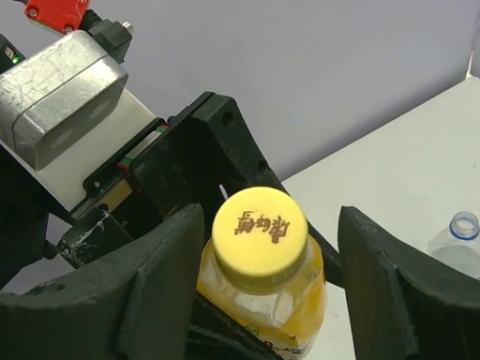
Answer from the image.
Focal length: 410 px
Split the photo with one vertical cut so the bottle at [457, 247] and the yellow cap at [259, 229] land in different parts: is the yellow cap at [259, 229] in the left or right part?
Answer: Left
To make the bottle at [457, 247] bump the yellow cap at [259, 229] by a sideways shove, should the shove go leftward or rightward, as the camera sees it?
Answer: Leftward
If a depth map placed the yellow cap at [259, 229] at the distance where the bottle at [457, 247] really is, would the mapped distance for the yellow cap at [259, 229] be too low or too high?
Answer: Too high
